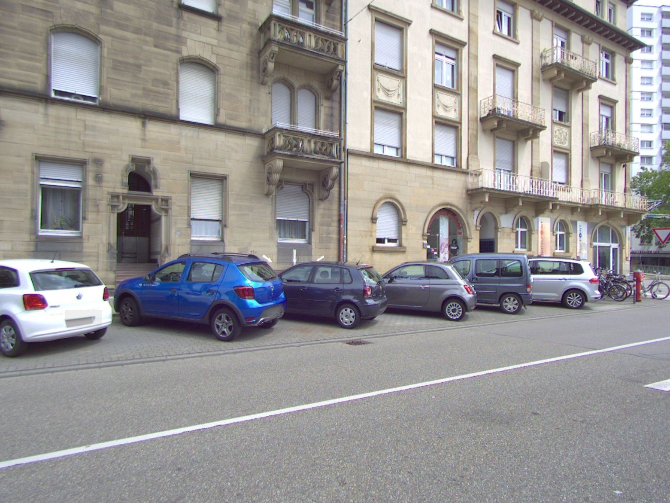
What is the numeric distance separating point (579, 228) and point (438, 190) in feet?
39.6

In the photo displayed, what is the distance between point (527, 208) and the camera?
23.4 meters

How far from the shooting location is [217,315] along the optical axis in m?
8.19

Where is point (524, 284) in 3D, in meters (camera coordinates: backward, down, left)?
(-12.84, 0.95, -5.65)

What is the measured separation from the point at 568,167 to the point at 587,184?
2.38 m

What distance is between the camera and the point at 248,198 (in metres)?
14.7

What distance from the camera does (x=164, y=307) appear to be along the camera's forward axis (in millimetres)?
8684

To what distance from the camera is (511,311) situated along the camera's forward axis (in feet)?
42.2

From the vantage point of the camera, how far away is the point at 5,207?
11013 mm

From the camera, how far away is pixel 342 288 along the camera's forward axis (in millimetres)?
9907

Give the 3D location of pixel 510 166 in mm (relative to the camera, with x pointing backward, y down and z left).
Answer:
(-22965, -4351, -9364)

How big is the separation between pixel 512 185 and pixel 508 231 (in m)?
2.47

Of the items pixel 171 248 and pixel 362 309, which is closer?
pixel 362 309

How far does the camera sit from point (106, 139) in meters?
12.3

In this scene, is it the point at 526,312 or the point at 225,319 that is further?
the point at 526,312

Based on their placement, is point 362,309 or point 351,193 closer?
point 362,309

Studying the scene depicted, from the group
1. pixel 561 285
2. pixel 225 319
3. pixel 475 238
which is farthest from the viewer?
pixel 475 238

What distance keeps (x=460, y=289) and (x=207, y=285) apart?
6.69 metres

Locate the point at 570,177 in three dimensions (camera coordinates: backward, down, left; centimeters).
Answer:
(-2588, -424, -1410)

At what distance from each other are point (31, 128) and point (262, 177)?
6865mm

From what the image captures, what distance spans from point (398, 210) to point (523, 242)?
926cm

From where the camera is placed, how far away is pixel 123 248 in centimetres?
1513

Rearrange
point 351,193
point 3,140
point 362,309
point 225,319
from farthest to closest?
1. point 351,193
2. point 3,140
3. point 362,309
4. point 225,319
